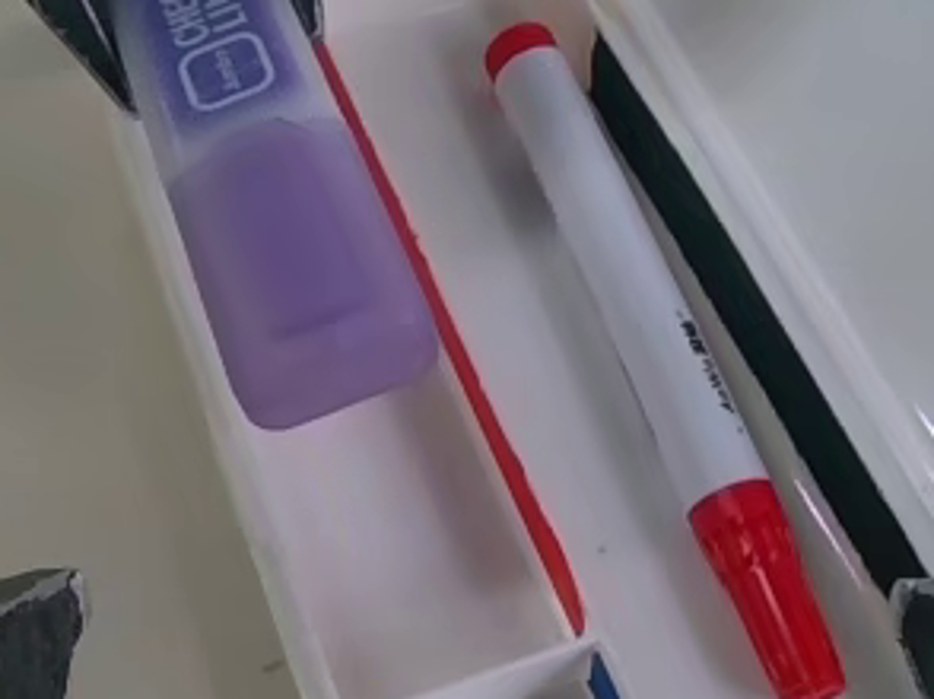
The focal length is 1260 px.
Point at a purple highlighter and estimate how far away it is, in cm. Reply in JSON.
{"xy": [309, 293], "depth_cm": 14.3}
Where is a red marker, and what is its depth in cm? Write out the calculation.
Position in the image: (713, 462)
Edges: (634, 380), (706, 346)
Apparent size = √((706 - 634)² + (380 - 346)²) = 80 px
Actual size ≈ 1.2 cm
Distance = focal length · actual size / apparent size = 1260 · 1.2 / 80 = 18.9 cm
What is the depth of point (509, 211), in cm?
21.5
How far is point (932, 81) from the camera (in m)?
0.19
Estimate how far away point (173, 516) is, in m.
0.19
